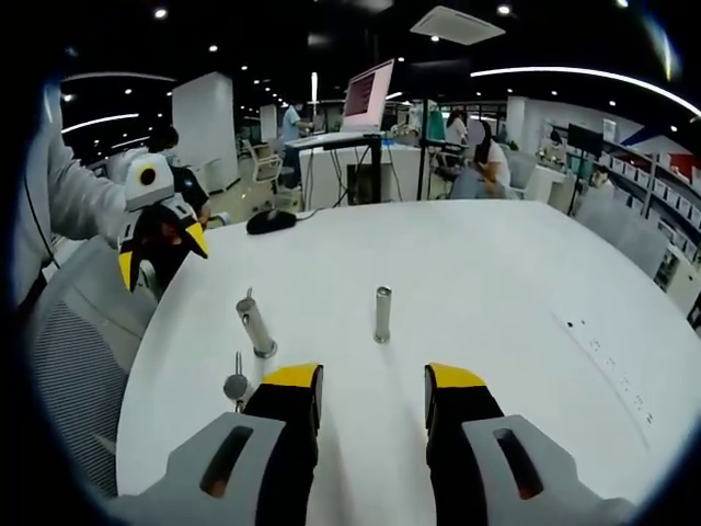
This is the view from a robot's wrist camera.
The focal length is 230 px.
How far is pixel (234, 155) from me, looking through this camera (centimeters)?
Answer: 392.3 cm.
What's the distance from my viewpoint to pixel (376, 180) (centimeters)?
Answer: 84.6 cm.
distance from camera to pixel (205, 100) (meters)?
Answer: 2.558 m.
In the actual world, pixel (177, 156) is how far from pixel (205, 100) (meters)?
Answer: 1.219 m.
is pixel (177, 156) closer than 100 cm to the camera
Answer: No.
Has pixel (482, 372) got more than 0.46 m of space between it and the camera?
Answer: No.
